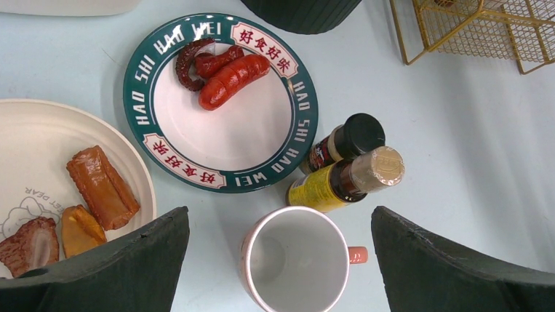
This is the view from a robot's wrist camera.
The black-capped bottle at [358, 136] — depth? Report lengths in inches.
10.4 in or so.
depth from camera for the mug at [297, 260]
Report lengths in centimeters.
It's 29.7 cm away.
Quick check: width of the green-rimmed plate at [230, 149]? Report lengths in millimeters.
Around 198 mm, I'd say.
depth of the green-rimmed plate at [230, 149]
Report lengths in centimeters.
The depth is 32.9 cm.
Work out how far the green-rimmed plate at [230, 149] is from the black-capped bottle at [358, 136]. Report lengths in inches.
5.3 in
